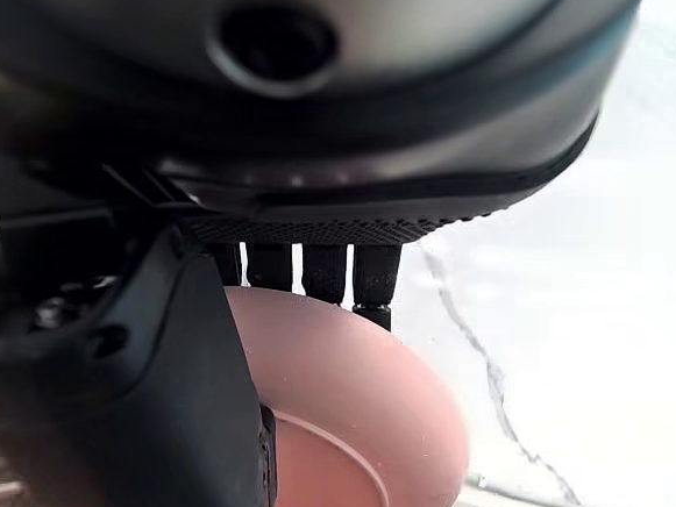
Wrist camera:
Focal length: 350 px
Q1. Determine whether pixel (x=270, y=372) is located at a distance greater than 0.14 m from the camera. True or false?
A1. false

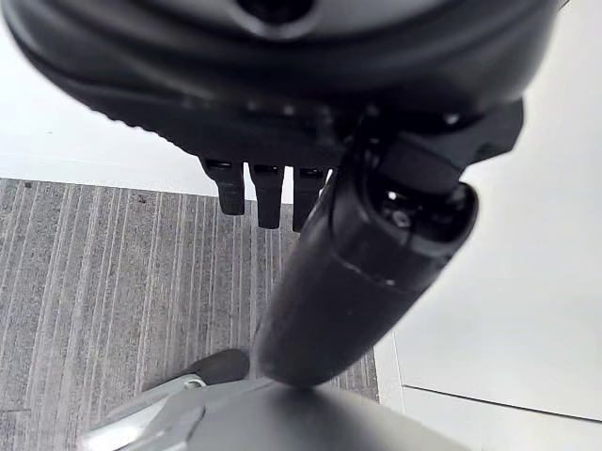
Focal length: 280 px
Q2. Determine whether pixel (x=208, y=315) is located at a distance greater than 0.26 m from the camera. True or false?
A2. true

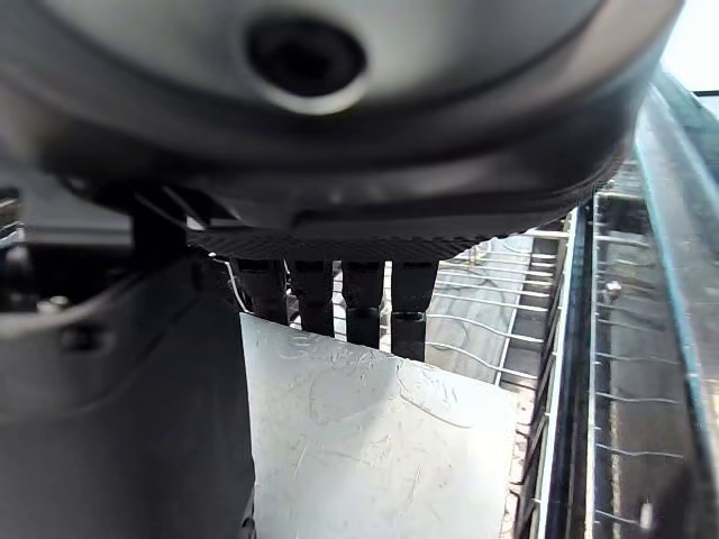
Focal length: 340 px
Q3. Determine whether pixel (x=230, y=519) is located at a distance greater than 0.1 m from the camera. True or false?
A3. false

